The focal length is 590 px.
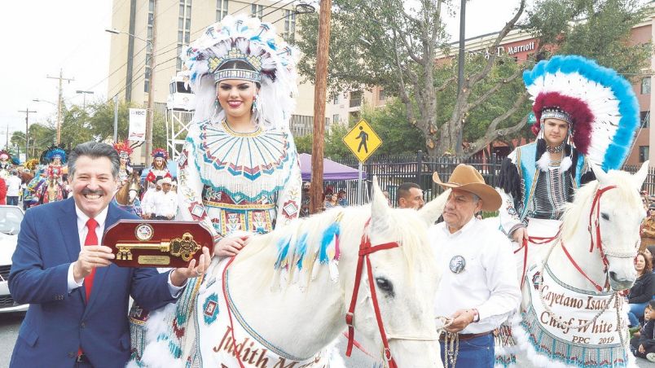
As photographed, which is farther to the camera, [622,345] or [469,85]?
[469,85]

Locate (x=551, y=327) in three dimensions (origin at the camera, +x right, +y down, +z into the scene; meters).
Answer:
(1.75, 1.13, 4.65)

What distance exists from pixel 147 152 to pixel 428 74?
14.0 m

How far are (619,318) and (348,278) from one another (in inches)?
121

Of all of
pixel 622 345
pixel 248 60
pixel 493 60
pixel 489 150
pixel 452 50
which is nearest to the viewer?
pixel 248 60

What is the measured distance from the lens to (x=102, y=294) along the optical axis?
2805 millimetres

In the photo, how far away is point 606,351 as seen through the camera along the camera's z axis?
451 centimetres

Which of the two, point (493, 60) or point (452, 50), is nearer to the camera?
point (493, 60)

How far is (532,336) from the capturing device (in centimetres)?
474

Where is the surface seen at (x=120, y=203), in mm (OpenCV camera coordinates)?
(-4499, 417, 12938)

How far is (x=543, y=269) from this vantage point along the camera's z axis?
15.9ft

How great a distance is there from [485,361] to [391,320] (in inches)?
77.4

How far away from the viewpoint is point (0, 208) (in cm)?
1019

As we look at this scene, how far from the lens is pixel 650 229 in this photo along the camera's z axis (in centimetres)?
1185

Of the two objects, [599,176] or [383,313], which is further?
[599,176]

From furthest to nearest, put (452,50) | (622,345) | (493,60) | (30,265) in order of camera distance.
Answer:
(452,50)
(493,60)
(622,345)
(30,265)

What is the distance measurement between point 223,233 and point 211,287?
58 centimetres

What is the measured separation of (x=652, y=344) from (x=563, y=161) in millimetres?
3786

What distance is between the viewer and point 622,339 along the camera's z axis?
4516mm

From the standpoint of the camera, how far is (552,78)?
5512 millimetres

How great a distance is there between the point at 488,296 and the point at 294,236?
1.76 meters

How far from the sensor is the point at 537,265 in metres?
4.96

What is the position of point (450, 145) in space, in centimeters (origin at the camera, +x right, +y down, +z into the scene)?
(498, -157, 2414)
